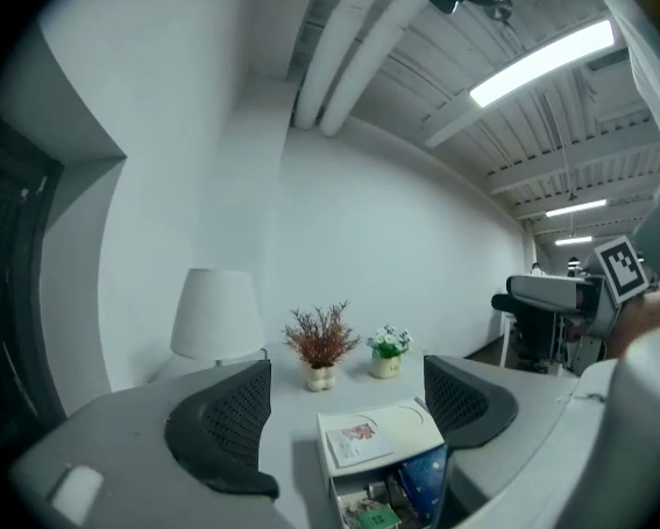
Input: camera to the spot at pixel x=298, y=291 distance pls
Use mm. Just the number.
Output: 1183
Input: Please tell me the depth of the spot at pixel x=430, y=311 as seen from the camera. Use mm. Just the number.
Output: 1580
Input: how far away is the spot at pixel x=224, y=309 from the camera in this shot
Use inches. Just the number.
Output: 11.7
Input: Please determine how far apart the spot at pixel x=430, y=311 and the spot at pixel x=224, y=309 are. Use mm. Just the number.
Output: 1806
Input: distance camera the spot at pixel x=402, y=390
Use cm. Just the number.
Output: 45.8
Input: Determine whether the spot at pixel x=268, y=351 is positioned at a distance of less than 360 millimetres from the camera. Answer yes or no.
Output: no
